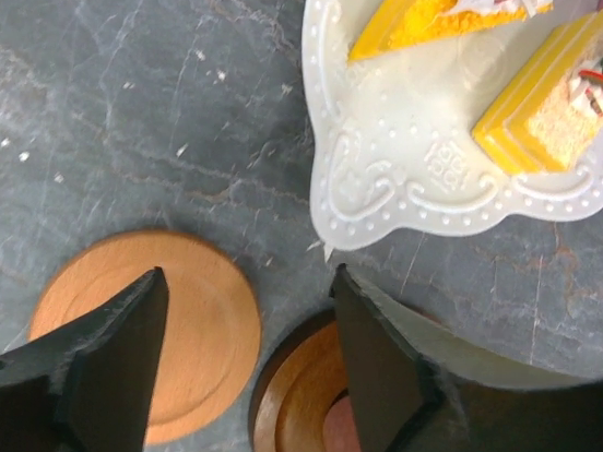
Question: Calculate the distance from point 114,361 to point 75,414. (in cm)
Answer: Roughly 2.0 centimetres.

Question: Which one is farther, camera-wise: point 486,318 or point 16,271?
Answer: Point 486,318 is deeper.

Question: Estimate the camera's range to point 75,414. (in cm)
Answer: Roughly 6.9 centimetres.

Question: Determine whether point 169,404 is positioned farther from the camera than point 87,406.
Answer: yes

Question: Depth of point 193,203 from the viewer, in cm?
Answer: About 18.3 centimetres.

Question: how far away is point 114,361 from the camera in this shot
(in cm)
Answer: I'd estimate 8.8 centimetres.

